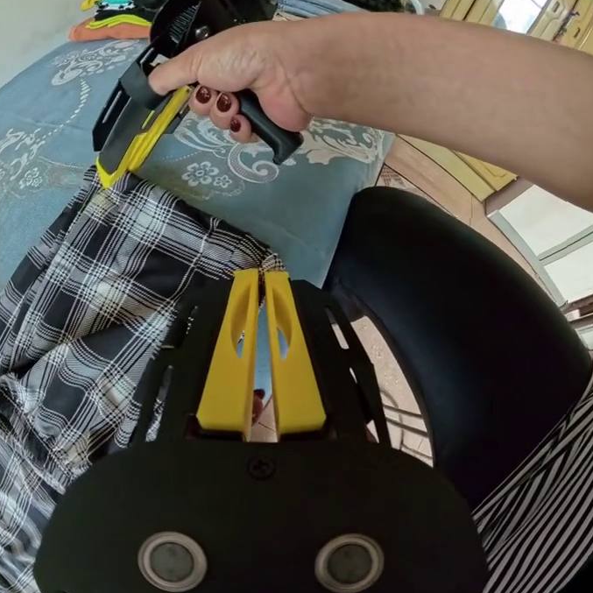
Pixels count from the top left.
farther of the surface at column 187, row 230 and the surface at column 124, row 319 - The surface at column 187, row 230.
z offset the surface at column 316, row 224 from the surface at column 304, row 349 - 23.1 centimetres.
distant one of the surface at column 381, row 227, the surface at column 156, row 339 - The surface at column 381, row 227.
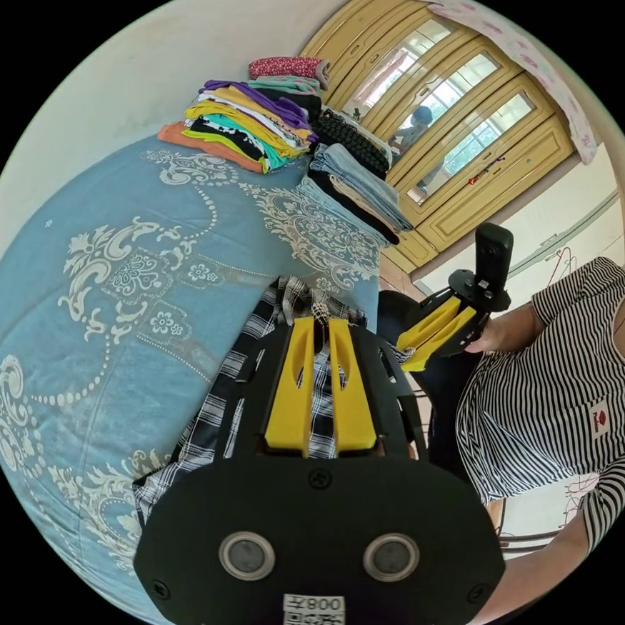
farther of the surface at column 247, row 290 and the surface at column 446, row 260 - The surface at column 446, row 260.
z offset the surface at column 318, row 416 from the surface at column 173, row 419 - 10.6 centimetres.
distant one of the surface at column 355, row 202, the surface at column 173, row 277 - The surface at column 355, row 202.
